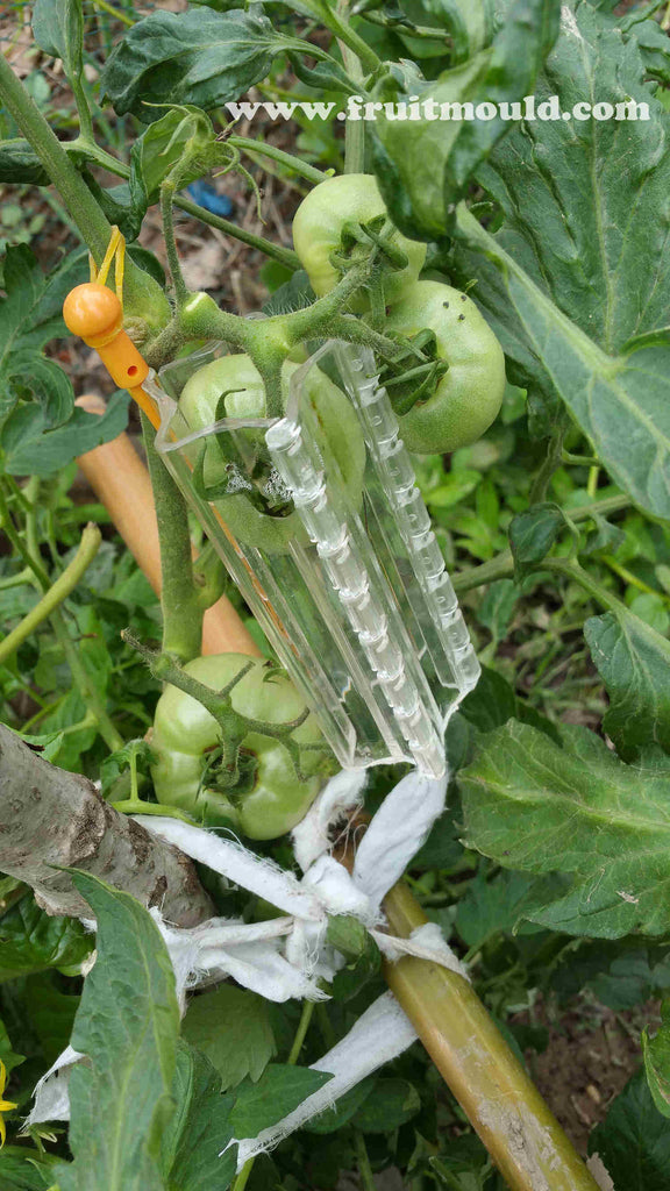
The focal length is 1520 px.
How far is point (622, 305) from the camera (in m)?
0.51
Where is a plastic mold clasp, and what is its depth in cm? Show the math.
Position in the image: (106, 328)
Endpoints: (92, 261), (154, 426)
Span in the image = √((154 - 92)² + (426 - 261)²) = 176 px
Physical span ≈ 5.4 cm
Depth = focal length × physical span / span in the image = 1520 × 5.4 / 176 = 46.6 cm
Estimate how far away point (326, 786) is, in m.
0.58
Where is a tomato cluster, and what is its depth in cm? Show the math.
Position in the image: (268, 522)
Endpoints: (205, 822), (372, 179)
Span in the image = √((372 - 205)² + (822 - 179)²) = 664 px
Physical span ≈ 21.4 cm
Depth = focal length × physical span / span in the image = 1520 × 21.4 / 664 = 49.0 cm
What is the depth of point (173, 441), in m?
0.49
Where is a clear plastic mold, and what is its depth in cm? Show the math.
Position in the image: (333, 555)
Endpoints: (214, 344), (440, 774)
Span in the image = √((440 - 214)² + (774 - 344)²) = 486 px
Physical span ≈ 16.5 cm
Depth = focal length × physical span / span in the image = 1520 × 16.5 / 486 = 51.6 cm
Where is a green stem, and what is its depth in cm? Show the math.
Position in the image: (173, 560)
Endpoints: (142, 414), (190, 660)
Span in the image = √((190 - 142)² + (660 - 414)²) = 251 px
Physical span ≈ 9.3 cm
Depth = focal length × physical span / span in the image = 1520 × 9.3 / 251 = 56.3 cm
